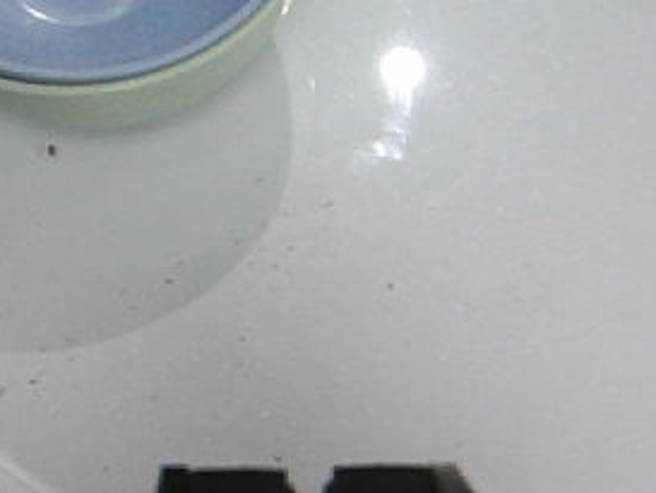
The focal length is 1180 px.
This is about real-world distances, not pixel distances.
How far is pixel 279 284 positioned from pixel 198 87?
63 millimetres

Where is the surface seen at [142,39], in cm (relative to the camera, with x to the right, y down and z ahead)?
(-5.7, -6.3, 36.0)

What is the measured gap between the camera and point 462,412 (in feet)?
1.103

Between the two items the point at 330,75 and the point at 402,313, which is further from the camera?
the point at 330,75

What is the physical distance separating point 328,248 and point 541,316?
0.066m

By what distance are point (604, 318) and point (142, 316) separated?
13.5 cm

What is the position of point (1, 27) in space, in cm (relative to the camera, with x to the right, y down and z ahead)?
(-9.8, -6.6, 35.3)

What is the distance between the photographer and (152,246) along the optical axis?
35.4 cm

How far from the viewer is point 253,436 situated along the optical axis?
0.331 meters

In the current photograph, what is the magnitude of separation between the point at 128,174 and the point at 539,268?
0.128 m

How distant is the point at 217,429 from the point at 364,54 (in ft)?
0.436

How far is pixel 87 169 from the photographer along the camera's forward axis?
36.4 cm

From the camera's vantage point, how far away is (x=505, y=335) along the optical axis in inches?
13.64

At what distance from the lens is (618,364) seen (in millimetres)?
344

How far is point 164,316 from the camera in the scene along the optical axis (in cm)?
34.4

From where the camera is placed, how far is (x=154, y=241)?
1.162 ft

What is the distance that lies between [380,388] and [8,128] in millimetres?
142

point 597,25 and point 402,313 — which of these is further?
point 597,25

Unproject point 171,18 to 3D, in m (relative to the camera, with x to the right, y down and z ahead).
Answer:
(-0.048, -0.070, 0.363)

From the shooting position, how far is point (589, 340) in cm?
34.7
